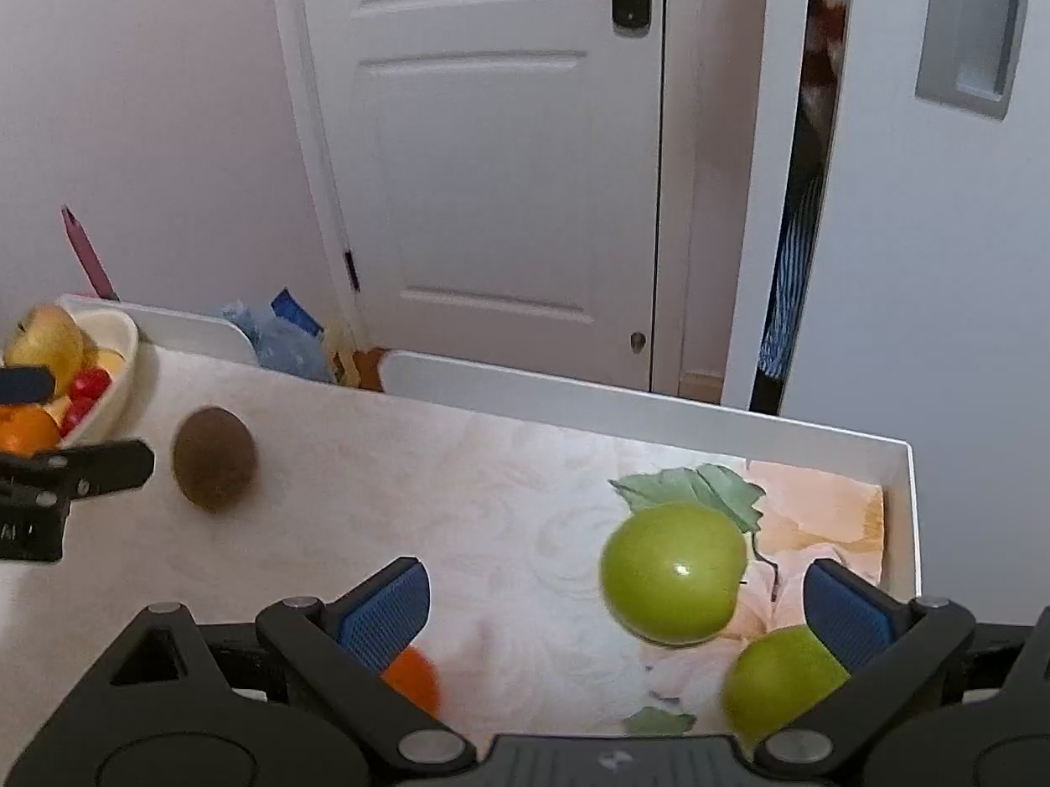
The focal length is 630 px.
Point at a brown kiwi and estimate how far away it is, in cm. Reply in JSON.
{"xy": [215, 459], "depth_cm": 26.7}
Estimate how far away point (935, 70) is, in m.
0.219
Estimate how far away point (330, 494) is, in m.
0.290
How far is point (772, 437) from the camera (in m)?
0.282
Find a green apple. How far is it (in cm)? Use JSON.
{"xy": [671, 569], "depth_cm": 21.2}
